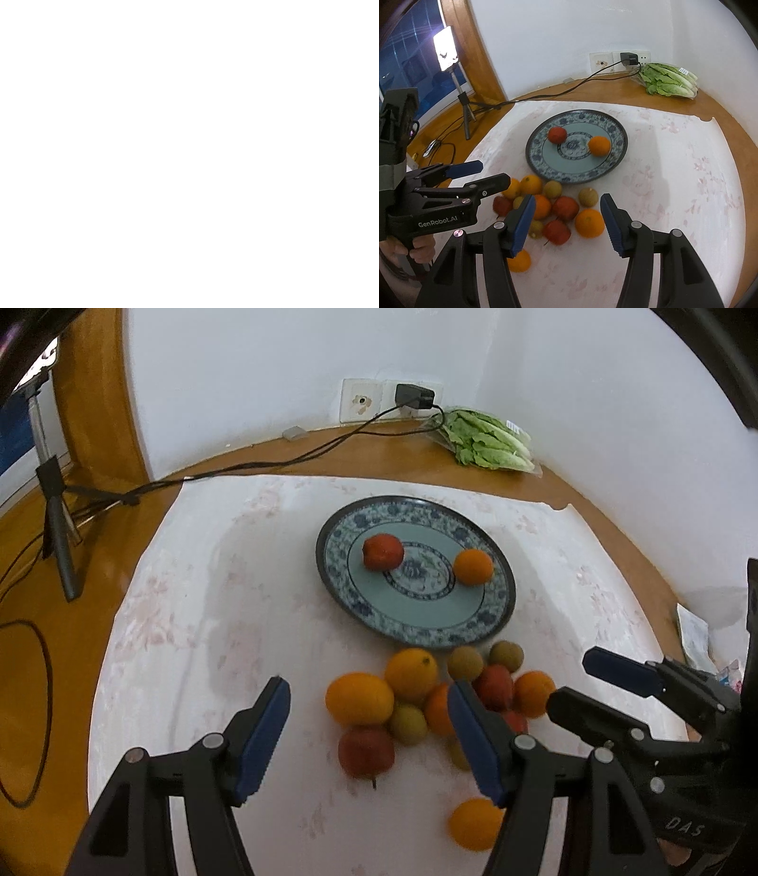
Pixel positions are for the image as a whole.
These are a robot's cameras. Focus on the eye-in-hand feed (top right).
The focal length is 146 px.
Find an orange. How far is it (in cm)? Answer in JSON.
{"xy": [599, 146], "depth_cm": 21.0}
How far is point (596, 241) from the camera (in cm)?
15.4
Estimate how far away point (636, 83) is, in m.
0.394
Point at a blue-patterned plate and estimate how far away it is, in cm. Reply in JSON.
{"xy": [542, 168], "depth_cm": 22.8}
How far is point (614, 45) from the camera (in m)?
0.387
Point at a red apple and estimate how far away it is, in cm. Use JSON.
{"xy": [557, 134], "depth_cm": 24.2}
